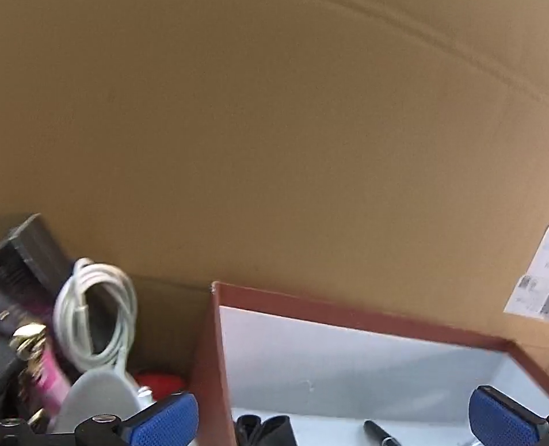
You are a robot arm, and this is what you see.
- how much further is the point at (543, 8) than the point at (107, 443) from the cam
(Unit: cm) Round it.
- Close to 18 cm.
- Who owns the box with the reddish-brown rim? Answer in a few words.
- Can't tell from the photo.
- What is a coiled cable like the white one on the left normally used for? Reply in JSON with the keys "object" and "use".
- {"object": "white cable", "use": "connecting or charging electronic devices"}
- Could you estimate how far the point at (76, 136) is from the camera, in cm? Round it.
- Somewhere near 26 cm.
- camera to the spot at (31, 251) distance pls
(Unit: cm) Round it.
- Depth: 25 cm.
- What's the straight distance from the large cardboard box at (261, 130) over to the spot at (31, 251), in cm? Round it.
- It comes to 17 cm.
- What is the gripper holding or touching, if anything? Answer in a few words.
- Nothing that can be seen.
